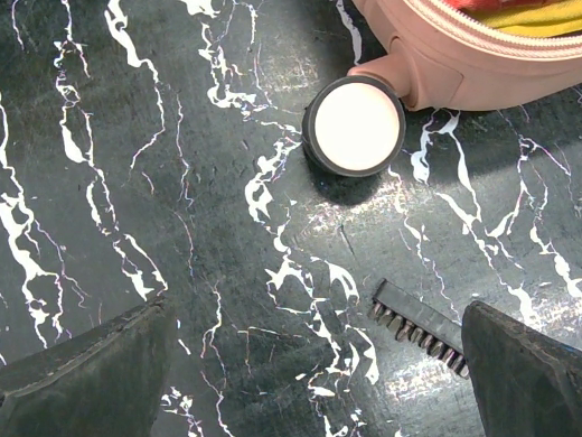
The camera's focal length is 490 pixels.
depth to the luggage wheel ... 0.262 m
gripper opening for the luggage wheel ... 0.056 m
